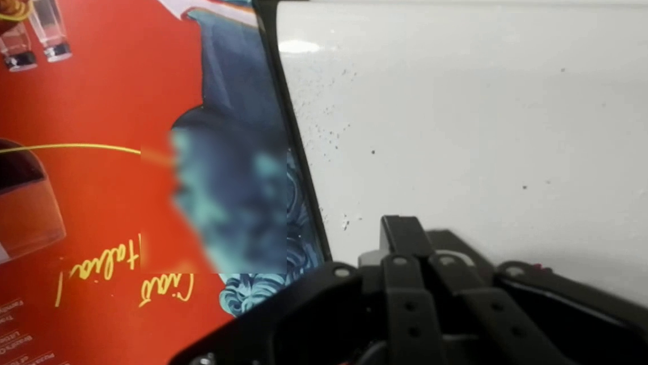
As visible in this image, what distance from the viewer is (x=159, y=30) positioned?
8.46 inches

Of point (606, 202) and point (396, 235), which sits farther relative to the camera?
point (606, 202)

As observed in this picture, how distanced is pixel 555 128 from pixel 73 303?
11.18 inches

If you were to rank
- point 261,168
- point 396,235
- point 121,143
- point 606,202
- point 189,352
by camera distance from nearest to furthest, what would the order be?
1. point 189,352
2. point 396,235
3. point 606,202
4. point 261,168
5. point 121,143

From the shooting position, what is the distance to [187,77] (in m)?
0.216

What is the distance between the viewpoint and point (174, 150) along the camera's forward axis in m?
0.228

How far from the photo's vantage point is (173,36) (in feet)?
0.699

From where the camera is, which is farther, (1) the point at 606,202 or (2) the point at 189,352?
(1) the point at 606,202

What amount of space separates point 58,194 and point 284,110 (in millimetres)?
150

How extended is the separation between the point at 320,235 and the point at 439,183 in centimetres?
6.8

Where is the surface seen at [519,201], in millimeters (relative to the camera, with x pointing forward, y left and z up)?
(178, -84, -8)

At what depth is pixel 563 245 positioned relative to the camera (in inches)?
6.89

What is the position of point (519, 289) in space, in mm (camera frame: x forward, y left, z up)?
(113, -54, -29)

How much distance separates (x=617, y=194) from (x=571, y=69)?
2.09 inches

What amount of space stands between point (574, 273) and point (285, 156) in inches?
5.50

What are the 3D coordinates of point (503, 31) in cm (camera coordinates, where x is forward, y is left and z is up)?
(16.9, -7.2, 6.1)

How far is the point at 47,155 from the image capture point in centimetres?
24.1

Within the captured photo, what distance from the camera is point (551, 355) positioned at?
7.8 centimetres

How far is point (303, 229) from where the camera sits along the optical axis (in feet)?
0.692

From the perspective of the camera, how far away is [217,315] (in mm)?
242

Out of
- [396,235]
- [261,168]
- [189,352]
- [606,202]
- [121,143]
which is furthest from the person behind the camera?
[121,143]

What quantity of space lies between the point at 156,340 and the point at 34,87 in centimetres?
16.5

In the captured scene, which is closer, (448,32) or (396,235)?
(396,235)
